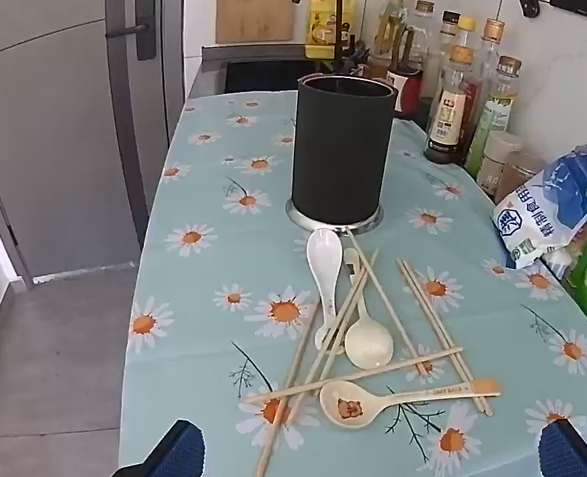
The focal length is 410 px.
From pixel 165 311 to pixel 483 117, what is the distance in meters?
0.511

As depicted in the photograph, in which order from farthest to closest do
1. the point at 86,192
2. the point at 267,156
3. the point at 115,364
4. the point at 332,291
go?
the point at 86,192 → the point at 115,364 → the point at 267,156 → the point at 332,291

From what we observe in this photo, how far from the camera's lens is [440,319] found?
0.366 m

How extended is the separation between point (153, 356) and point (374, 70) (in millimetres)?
782

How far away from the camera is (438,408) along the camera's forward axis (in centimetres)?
28.8

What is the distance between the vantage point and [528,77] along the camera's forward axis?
52.7 centimetres

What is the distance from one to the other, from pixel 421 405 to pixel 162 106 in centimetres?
137.8

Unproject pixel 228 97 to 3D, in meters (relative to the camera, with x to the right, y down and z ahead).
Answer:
(-0.157, -0.323, 0.907)

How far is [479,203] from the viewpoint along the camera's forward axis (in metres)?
0.542

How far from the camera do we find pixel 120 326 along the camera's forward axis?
150.8 centimetres

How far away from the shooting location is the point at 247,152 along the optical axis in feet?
2.142

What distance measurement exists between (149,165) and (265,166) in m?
1.053

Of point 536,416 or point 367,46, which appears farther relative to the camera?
point 367,46

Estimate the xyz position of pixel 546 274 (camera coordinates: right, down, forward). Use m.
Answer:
(0.296, 0.034, 0.423)

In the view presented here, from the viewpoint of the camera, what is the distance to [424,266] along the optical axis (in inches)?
16.90

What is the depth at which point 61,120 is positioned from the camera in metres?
1.331

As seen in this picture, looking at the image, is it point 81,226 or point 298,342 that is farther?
point 81,226

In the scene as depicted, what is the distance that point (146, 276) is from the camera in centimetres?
41.6

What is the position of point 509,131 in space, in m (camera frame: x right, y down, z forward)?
(0.332, -0.184, 0.586)

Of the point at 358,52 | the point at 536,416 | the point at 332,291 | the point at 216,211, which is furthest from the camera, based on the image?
the point at 358,52

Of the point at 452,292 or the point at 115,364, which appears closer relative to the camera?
the point at 452,292

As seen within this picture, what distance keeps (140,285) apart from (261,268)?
0.128 m

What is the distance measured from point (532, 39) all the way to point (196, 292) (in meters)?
0.578
